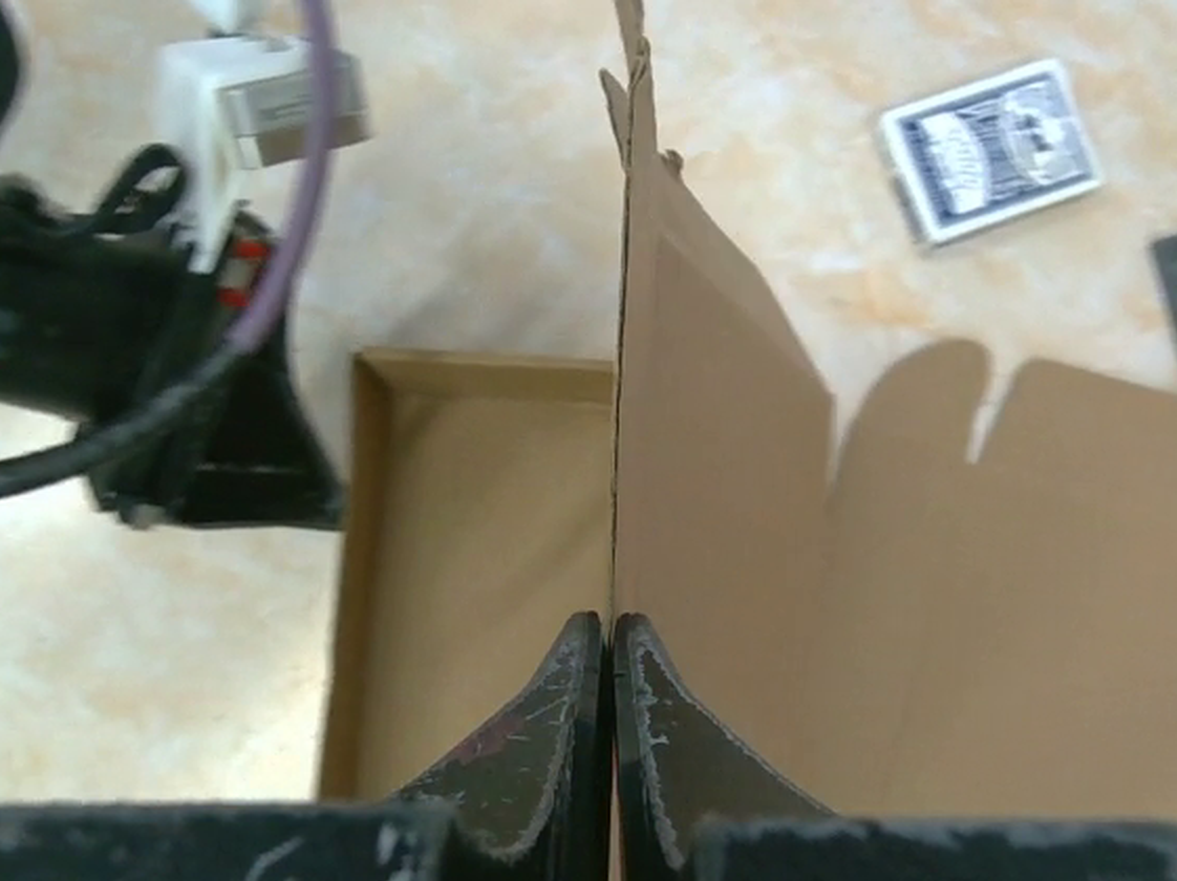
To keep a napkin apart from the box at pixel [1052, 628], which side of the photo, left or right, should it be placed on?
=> left
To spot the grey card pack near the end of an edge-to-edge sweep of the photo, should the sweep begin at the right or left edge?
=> left
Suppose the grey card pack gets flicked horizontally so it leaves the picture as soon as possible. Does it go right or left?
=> right
